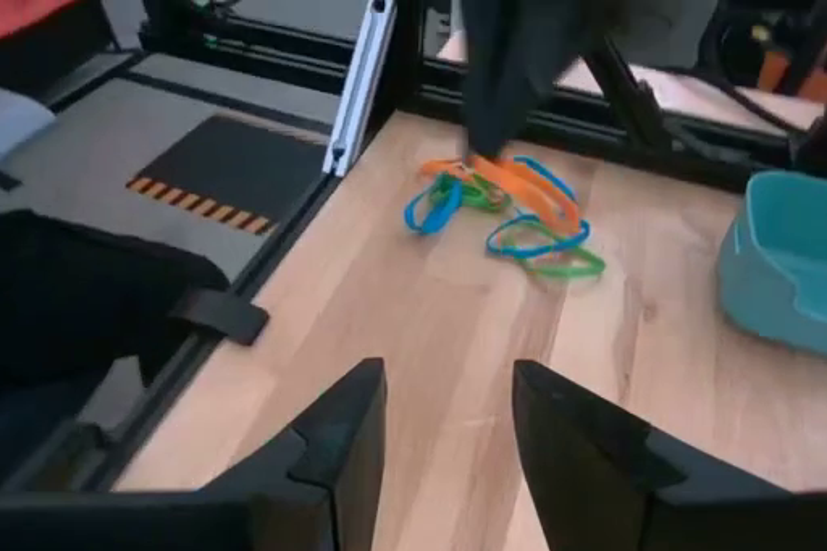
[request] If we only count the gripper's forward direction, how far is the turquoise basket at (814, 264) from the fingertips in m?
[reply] 0.254 m
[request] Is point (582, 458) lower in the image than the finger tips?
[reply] yes
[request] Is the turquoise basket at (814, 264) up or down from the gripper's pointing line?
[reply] down
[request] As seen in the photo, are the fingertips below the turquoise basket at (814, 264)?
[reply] yes
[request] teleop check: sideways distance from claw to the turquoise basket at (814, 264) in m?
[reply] 0.280 m to the right
